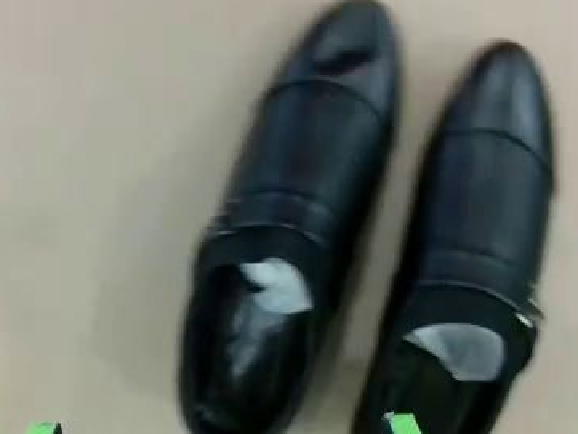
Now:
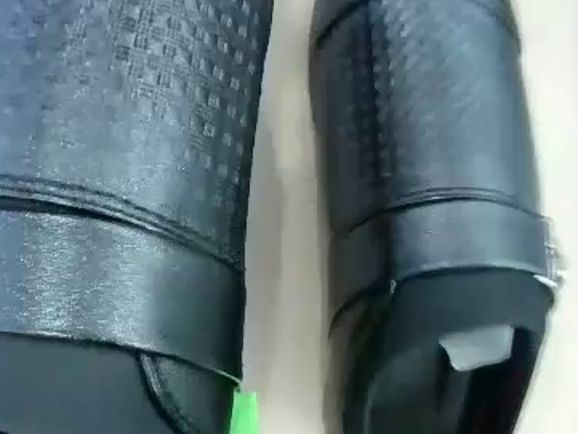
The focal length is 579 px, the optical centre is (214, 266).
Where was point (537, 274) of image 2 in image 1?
[518, 313]
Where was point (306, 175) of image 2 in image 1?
[399, 245]
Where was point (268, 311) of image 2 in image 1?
[349, 332]
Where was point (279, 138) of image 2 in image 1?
[388, 216]
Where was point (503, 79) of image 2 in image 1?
[532, 199]
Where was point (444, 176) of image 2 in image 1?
[476, 240]
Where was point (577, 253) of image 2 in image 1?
out of view
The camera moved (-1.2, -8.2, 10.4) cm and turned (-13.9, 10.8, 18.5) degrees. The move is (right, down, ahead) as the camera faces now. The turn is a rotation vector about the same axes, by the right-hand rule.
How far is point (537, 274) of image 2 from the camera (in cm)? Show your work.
Match in image 1: (518, 313)
Lens distortion: too large to triangulate
Depth by eye ≈ 15.8 cm
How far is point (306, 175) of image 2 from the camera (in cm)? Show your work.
Match in image 1: (399, 245)
Lens distortion: too large to triangulate
Depth by eye ≈ 23.5 cm
